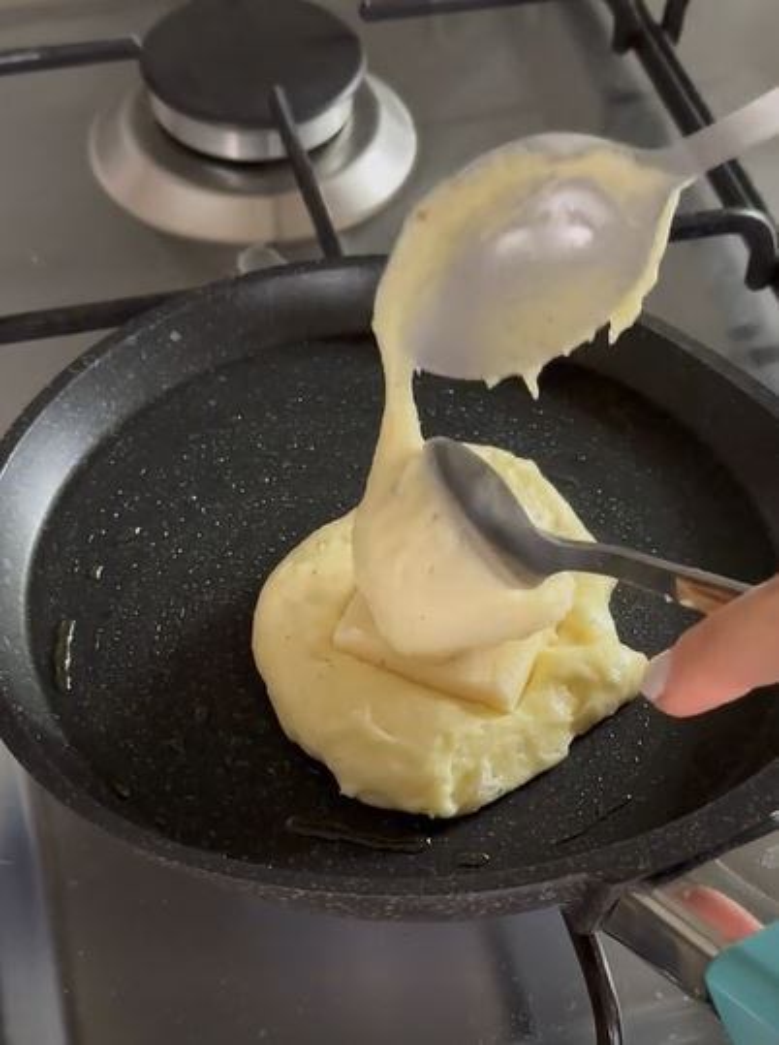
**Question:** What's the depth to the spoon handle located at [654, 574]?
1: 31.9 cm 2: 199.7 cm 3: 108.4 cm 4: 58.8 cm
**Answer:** 4

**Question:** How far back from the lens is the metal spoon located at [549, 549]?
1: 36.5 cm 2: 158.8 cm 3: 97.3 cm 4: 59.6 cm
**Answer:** 4

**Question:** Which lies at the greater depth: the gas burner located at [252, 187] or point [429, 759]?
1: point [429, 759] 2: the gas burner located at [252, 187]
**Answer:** 2

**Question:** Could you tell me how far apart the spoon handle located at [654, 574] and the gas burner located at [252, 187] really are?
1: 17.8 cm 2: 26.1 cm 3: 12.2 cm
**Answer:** 2

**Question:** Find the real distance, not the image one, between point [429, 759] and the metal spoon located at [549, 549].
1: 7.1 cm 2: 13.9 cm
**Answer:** 1

